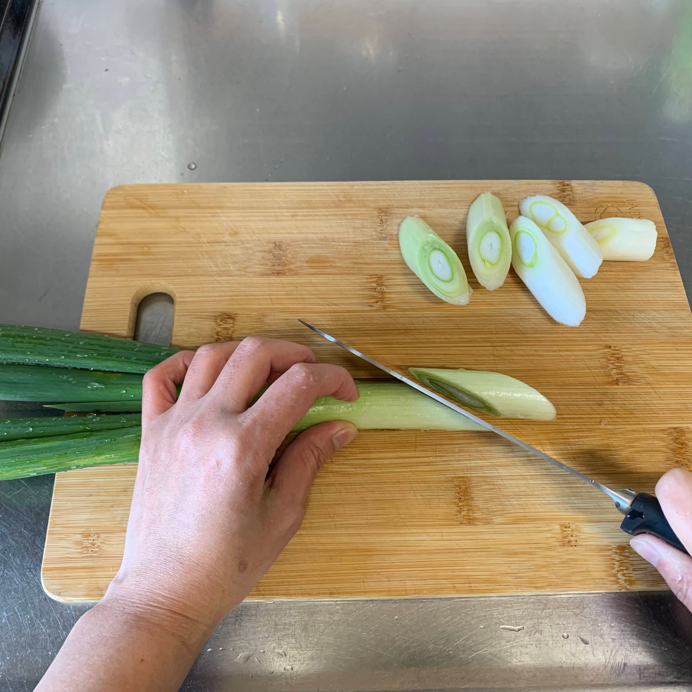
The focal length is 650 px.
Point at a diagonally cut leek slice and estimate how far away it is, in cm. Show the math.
Position in the image: (488, 392)
Endpoints: (409, 369), (555, 413)
Size in the image = √((555 − 409)² + (413 − 369)²) = 152 px
Real size ≈ 8.3 cm
Depth = focal length × real size ÷ size in the image = 650 × 8.3 ÷ 152 = 35.5 cm
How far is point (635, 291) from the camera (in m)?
0.39
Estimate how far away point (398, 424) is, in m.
0.36
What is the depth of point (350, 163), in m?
0.47
